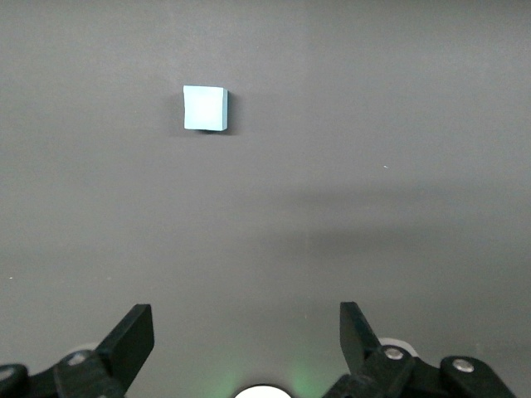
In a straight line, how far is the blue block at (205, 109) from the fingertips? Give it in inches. 15.0 in.
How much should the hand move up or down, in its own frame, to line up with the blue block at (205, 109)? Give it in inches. 6.8 in up.
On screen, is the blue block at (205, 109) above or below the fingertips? Above.
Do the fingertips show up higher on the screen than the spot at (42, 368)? Yes.
